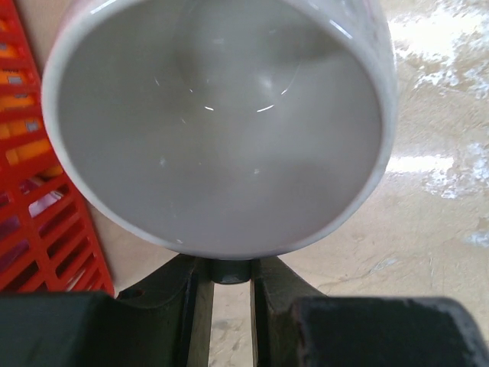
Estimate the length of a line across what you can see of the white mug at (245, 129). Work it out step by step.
Actual size ≈ 8.9 cm
Opposite edges: (47, 129), (394, 129)
Size in the image = 394 - 47 = 347 px
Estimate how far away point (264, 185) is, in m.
0.121
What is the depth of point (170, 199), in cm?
11.0
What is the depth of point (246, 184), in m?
0.124
